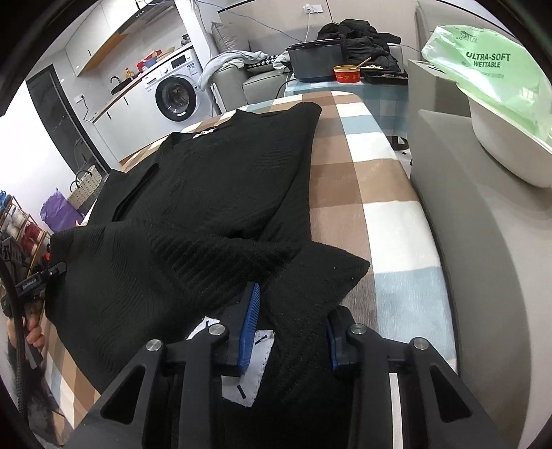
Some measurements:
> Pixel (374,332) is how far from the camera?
around 7.4 cm
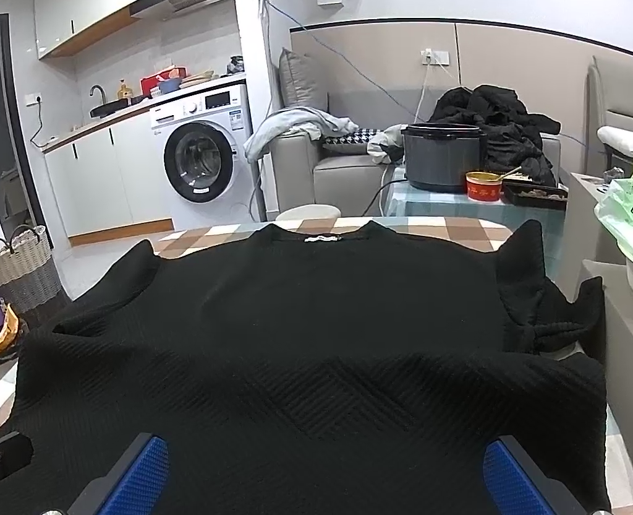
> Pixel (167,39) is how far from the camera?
around 266.3 cm
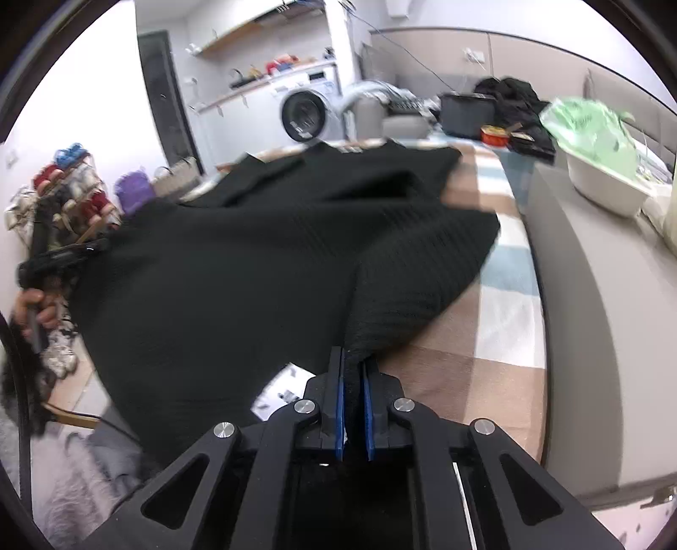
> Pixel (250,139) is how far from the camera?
around 246.1 cm
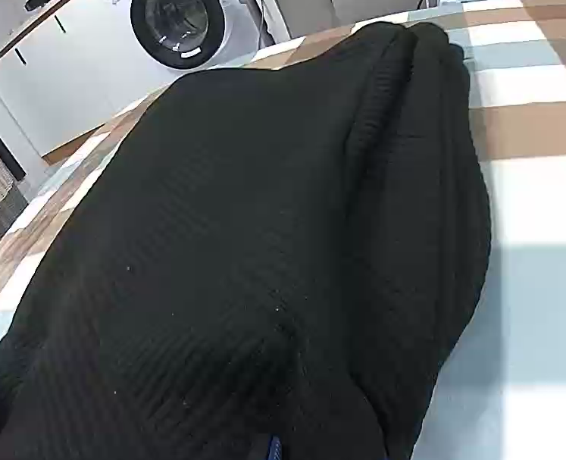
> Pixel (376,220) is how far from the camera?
around 17.0 cm
